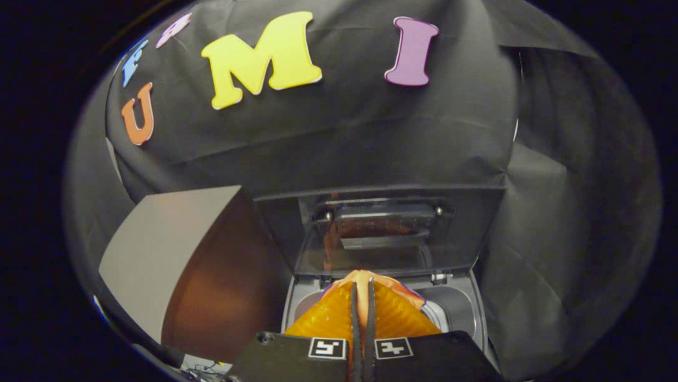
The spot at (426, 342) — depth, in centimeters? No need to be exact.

approximately 5 cm

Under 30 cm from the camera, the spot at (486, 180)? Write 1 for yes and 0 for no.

0

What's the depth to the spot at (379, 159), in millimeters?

approximately 681 mm

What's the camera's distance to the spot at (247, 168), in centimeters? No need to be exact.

approximately 69 cm

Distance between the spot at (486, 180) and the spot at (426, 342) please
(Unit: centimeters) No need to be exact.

approximately 66 cm

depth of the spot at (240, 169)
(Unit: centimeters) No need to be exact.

approximately 69 cm

